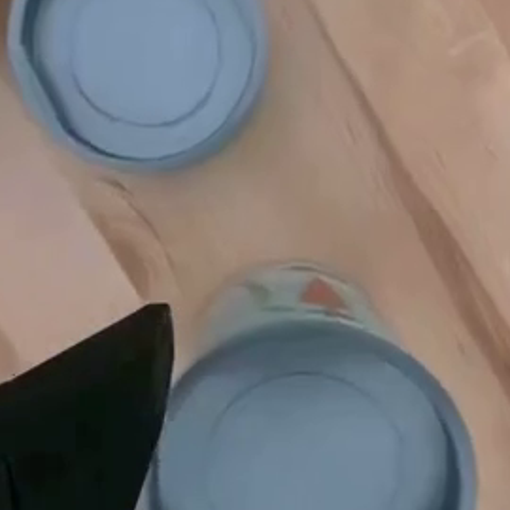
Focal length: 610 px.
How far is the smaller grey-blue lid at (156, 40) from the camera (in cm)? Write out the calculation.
True size ≈ 6.4 cm
Edge pixels: (8, 40), (265, 40)
Apparent size = 265 − 8 = 257 px
Depth = focal length × true size / apparent size = 610 × 6.4 / 257 = 15.2 cm
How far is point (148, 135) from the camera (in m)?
0.157
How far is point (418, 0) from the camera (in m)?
0.189
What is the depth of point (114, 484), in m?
0.081
